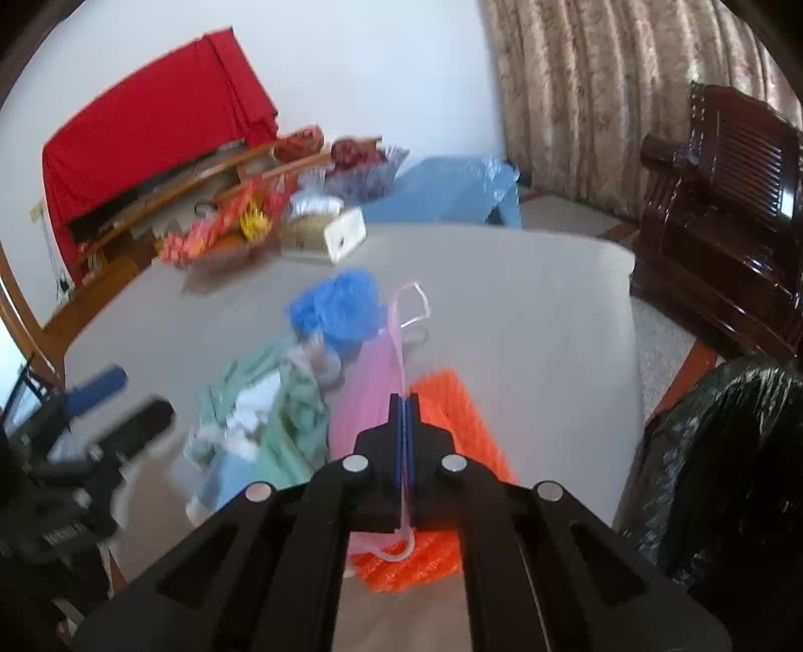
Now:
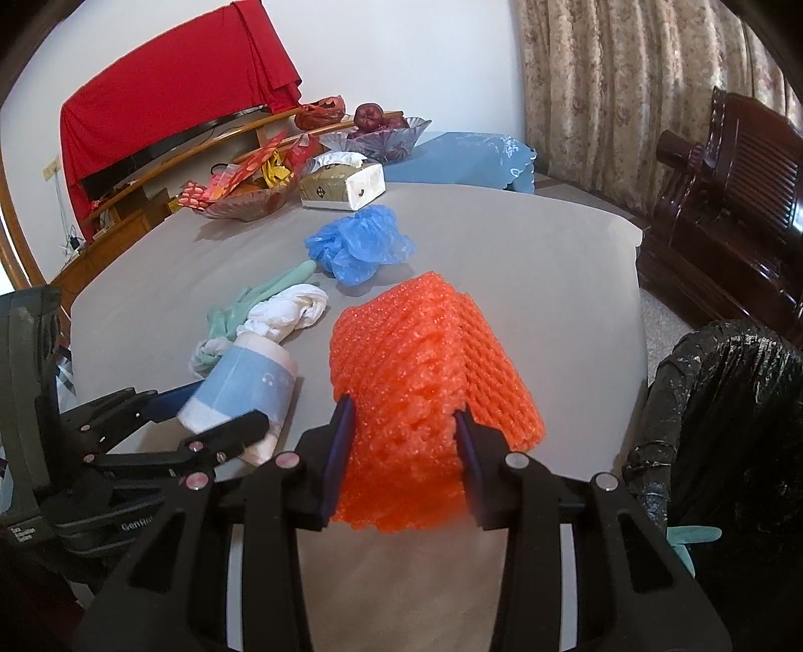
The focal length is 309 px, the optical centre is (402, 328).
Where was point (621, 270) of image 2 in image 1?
[614, 312]
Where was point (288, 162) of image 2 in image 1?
[266, 209]
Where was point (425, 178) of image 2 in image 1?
[407, 217]
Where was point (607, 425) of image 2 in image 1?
[598, 497]
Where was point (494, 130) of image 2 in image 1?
[474, 148]
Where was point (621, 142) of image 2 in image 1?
[602, 147]
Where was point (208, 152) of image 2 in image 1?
[189, 192]
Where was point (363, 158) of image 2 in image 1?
[340, 206]
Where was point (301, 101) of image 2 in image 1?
[279, 133]
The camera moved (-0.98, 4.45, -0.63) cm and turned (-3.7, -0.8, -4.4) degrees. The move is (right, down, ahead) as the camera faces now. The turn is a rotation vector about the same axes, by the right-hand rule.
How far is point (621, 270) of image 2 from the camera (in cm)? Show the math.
Match in image 1: (614, 312)
Lens distortion: too large to triangulate
Depth ~ 25.4 cm
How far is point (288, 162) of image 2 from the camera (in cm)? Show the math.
Match in image 1: (266, 209)
Lens distortion: too large to triangulate
Depth ~ 49.2 cm
